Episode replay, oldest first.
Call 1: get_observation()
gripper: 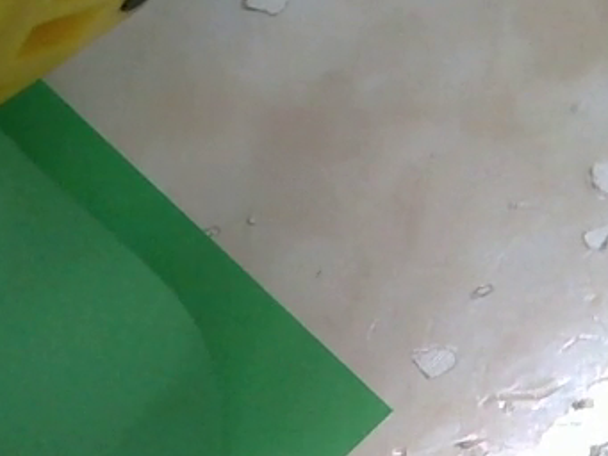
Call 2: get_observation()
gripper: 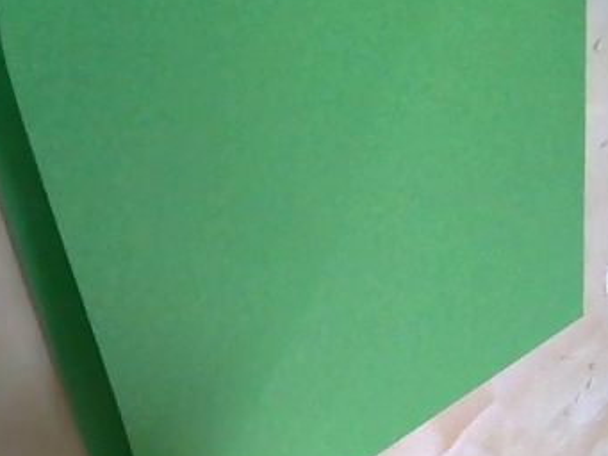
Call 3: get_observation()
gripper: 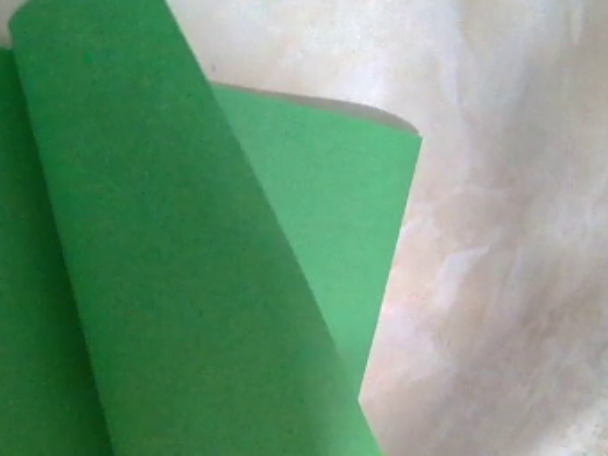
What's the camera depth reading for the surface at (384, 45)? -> 11.2 cm
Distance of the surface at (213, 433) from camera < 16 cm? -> yes
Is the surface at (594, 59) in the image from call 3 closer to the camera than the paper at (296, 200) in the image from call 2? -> no
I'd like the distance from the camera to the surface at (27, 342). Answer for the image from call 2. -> 7.0 cm
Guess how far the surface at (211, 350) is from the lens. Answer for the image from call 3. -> 7.3 cm
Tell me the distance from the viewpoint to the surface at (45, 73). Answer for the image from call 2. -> 6.7 cm
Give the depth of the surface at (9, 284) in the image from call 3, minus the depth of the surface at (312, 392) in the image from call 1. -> -7.3 cm
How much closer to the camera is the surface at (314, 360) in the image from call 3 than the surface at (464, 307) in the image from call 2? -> 3.8 cm
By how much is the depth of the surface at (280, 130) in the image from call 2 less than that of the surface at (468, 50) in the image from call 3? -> 4.6 cm
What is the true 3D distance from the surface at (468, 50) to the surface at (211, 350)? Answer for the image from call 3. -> 8.3 cm
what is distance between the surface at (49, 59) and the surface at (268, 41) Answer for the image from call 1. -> 5.7 cm
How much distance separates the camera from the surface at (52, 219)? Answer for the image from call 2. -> 7.0 cm
